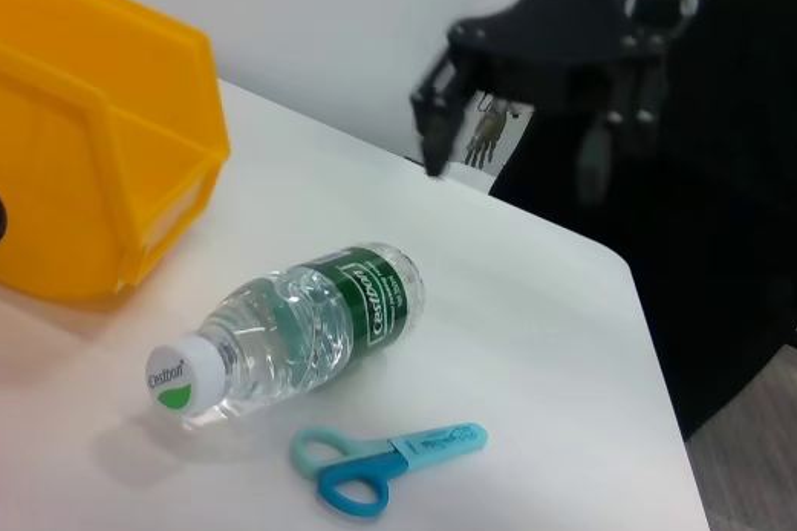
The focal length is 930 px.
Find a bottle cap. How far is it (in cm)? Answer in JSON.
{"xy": [187, 369], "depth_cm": 38.5}
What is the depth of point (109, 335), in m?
0.450
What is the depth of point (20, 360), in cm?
41.2
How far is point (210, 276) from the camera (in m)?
0.535
